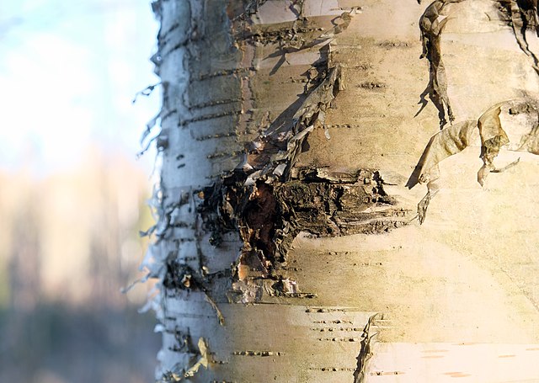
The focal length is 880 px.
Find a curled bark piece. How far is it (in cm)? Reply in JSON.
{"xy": [438, 154], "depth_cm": 47.8}
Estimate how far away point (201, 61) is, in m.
0.543
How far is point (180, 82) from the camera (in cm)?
56.5
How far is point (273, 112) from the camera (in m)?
0.505
